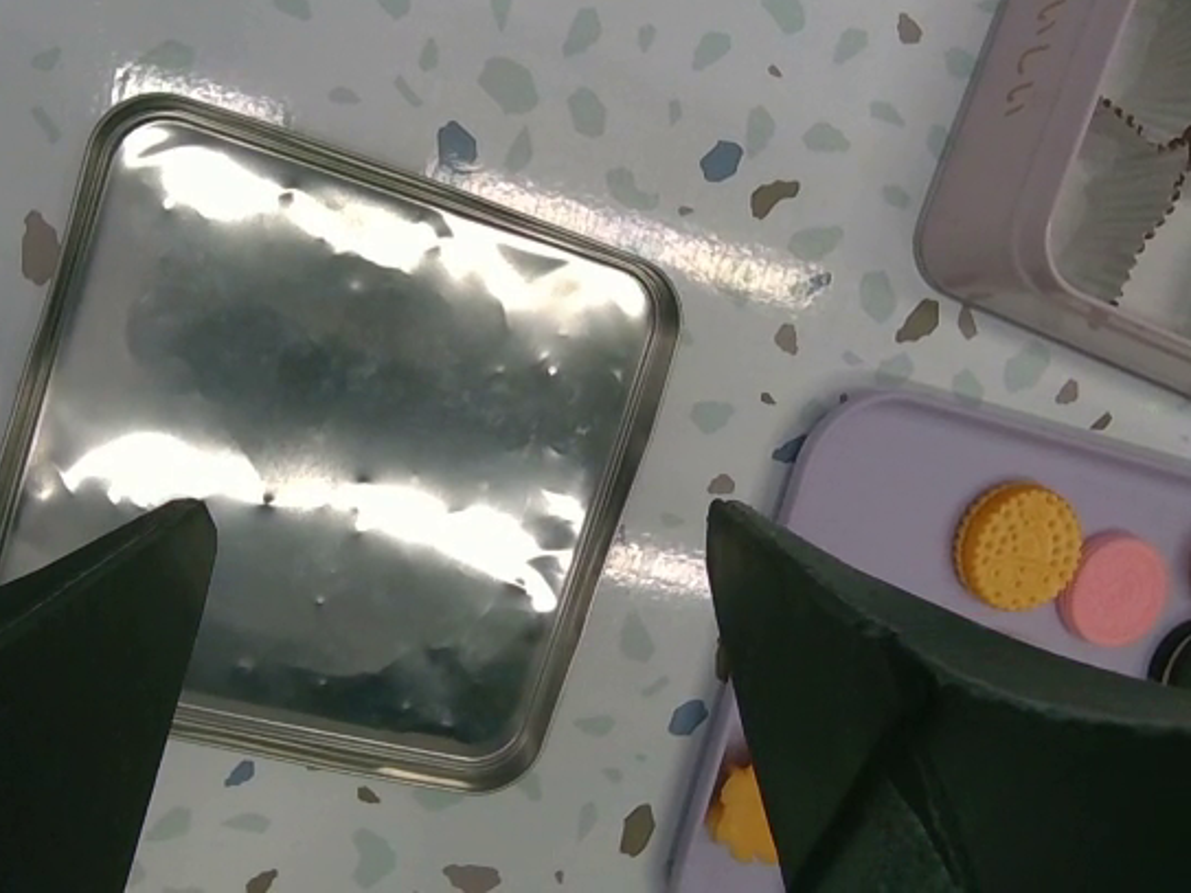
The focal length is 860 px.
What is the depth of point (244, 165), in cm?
25.4
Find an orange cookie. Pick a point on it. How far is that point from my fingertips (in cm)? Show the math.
Where the fingertips would meet: pixel (456, 515), depth ≈ 14.8 cm
Orange cookie: pixel (1018, 536), depth ≈ 31.0 cm
Ahead = object depth - fingertip depth = 31.0 - 14.8 = 16.2 cm
Right of the fingertips ≈ 19.7 cm
Down from the fingertips ≈ 3.5 cm
Total distance = √(ahead² + right² + down²) = √(16.2² + 19.7² + 3.5²) = 25.7 cm
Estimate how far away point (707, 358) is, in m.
0.291
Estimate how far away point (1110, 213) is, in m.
0.292
